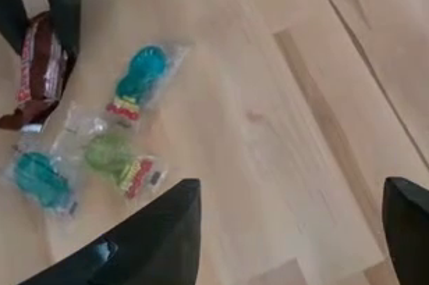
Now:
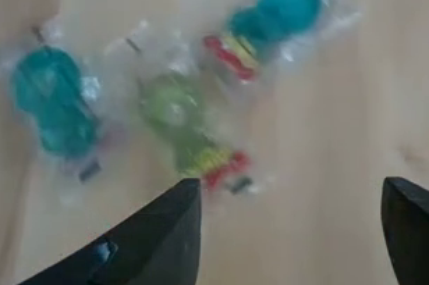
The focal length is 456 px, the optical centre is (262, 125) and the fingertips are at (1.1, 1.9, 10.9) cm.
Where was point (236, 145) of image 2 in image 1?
[142, 156]
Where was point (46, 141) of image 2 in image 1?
[44, 202]
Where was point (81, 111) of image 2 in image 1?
[56, 179]
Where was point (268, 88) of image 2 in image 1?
[152, 117]
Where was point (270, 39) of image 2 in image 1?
[142, 89]
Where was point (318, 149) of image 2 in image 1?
[193, 137]
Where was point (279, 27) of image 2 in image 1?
[145, 79]
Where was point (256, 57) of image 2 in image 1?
[137, 104]
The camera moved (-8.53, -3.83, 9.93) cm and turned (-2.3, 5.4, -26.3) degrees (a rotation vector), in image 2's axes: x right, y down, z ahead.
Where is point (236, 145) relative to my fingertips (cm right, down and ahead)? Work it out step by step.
In image 1: (142, 156)
Lens distortion: small
With the camera's turn undone = (142, 156) rotated by (2.3, -5.4, 26.3) degrees = (99, 71)
Shift in x = 99 - 236 = -137 px
Pixels from centre = 99 - 262 = -163 px
Depth = (focal length * move right - pixels from centre * move ahead) / shift = (456 * (-8.53) - (-163) * 9.93) / (-137) = (-3889.68 - (-1618.59)) / (-137) = -2271.09 / (-137) = 16.6 cm
Right of the camera = (x - centre x) * depth / focal length = (236 - 262) * 16.6 / 456 = -0.9 cm
Down from the camera = (y - centre y) * depth / focal length = (145 - 125) * 16.6 / 456 = 0.7 cm
Offset = (right, down, depth) - fingertips = (-0.9, 0.7, 16.6) - (1.1, 1.9, 10.9) = (-2.0, -1.2, 5.7) cm
Between the fingers? no
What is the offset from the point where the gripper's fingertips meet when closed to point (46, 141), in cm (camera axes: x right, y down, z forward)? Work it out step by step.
In image 1: (44, 202)
Lens distortion: small
With the camera's turn undone = (44, 202) rotated by (2.3, -5.4, 26.3) degrees = (-18, 68)
Shift in y = 68 - 141 = -73 px
Pixels from centre = 68 - 125 = -57 px
Depth = (focal length * move down - pixels from centre * move ahead) / shift = (456 * (-3.83) - (-57) * 9.93) / (-73) = (-1746.48 - (-566.01)) / (-73) = -1180.47 / (-73) = 16.2 cm
Right of the camera = (x - centre x) * depth / focal length = (46 - 262) * 16.2 / 456 = -7.7 cm
Down from the camera = (y - centre y) * depth / focal length = (141 - 125) * 16.2 / 456 = 0.6 cm
Offset = (right, down, depth) - fingertips = (-7.7, 0.6, 16.2) - (1.1, 1.9, 10.9) = (-8.8, -1.3, 5.3) cm
Between the fingers? no
